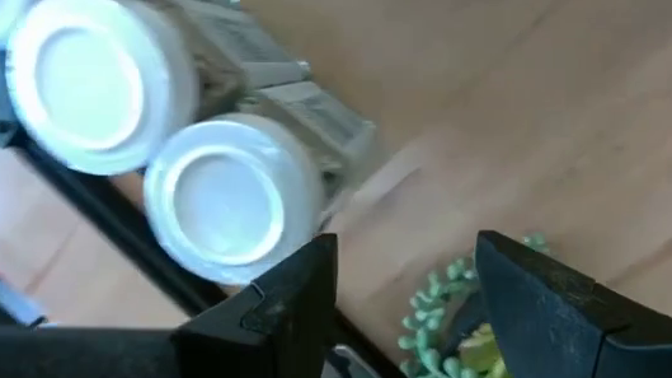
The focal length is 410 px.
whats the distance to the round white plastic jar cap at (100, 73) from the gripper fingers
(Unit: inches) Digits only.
3.4
